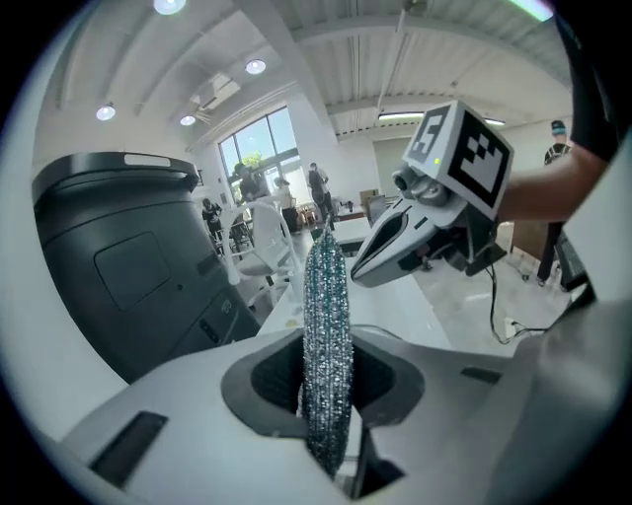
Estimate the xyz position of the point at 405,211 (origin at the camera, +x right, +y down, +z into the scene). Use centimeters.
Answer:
(9.6, -4.5, 14.6)

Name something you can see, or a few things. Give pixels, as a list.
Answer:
- silvery mesh scrubber [328,334]

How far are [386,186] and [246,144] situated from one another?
214.85 inches

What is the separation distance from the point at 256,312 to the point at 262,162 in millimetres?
5557

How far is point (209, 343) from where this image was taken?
1.062ft

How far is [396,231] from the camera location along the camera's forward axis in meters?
0.176

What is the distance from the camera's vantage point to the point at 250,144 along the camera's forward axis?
180.63 inches

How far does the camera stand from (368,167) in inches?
176.56

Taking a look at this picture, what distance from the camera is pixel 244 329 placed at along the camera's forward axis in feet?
1.619

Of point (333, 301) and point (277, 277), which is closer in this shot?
point (333, 301)

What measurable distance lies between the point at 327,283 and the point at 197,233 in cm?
52.1

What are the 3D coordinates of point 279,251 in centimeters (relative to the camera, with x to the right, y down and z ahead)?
(-31.4, -0.8, 119.0)

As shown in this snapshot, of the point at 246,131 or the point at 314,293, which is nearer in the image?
the point at 314,293

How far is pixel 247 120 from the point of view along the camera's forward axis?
3994mm

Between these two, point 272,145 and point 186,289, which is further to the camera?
point 272,145

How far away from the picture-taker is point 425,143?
0.087 m

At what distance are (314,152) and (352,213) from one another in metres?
3.575

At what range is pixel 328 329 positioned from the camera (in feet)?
0.209
